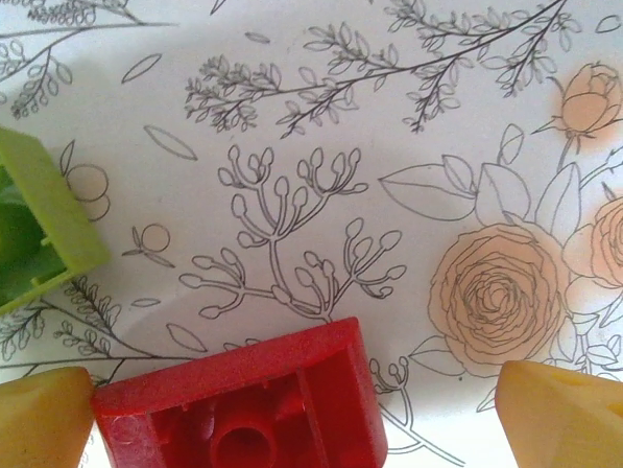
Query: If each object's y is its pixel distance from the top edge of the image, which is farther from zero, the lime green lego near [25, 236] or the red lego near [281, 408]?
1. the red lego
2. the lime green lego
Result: 1.
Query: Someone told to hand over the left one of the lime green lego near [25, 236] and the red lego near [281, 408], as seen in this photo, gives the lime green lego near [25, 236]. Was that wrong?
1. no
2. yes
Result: 1.
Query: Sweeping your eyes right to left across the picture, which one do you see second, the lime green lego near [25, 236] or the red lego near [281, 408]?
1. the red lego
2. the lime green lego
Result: 2.
